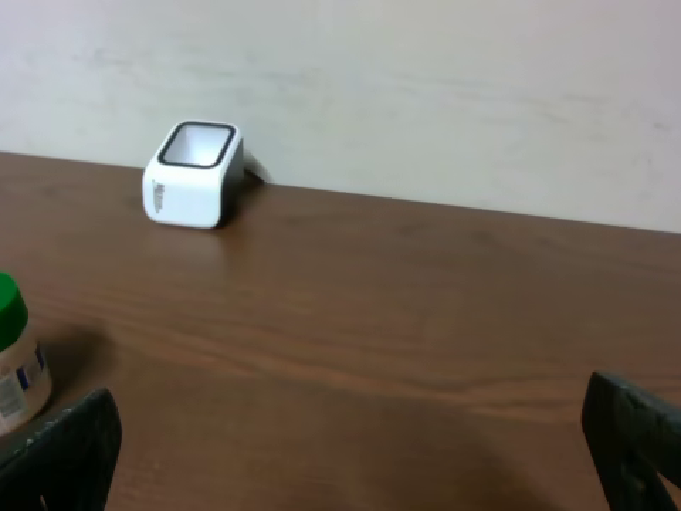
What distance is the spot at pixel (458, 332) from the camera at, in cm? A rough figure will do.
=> Around 37 cm.
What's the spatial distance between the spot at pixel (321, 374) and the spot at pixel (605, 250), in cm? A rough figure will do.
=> Around 37 cm.
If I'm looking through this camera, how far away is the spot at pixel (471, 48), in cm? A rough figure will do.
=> Around 49 cm.
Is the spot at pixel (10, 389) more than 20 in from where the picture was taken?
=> No.
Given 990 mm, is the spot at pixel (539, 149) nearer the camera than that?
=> Yes.
